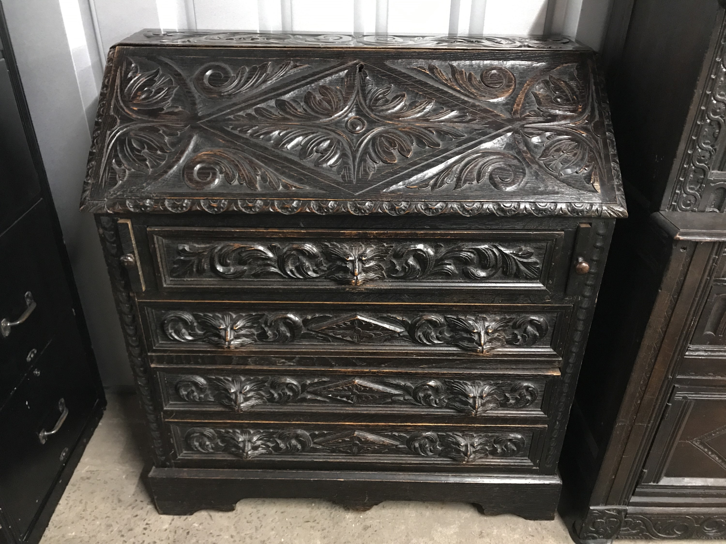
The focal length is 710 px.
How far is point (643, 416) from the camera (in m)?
1.382
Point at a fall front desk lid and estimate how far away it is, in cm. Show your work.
Position in the image: (351, 126)
Opposite edges: (99, 122), (608, 130)
Apparent size = sqrt((608 - 99)**2 + (130 - 122)**2) = 509 px
Real size ~ 91.4 cm
Depth = focal length * real size / apparent size = 710 * 91.4 / 509 = 127.5 cm
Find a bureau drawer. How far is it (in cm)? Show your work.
Position in the image: (357, 330)
Opposite edges: (145, 324), (563, 333)
Apparent size = sqrt((563 - 145)**2 + (333 - 324)**2) = 418 px
Real size ~ 79.2 cm
Depth = focal length * real size / apparent size = 710 * 79.2 / 418 = 134.5 cm
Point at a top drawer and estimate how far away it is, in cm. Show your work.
Position in the image: (357, 259)
Opposite edges: (154, 256), (566, 262)
Apparent size = sqrt((566 - 154)**2 + (262 - 256)**2) = 412 px
Real size ~ 73.5 cm
Depth = focal length * real size / apparent size = 710 * 73.5 / 412 = 126.7 cm
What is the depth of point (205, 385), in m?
1.425
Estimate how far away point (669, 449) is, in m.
1.426
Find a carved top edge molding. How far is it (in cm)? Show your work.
Position in the image: (364, 207)
Opposite edges: (85, 207), (625, 211)
Apparent size = sqrt((625 - 85)**2 + (211 - 207)**2) = 540 px
Real size ~ 91.8 cm
Depth = focal length * real size / apparent size = 710 * 91.8 / 540 = 120.7 cm
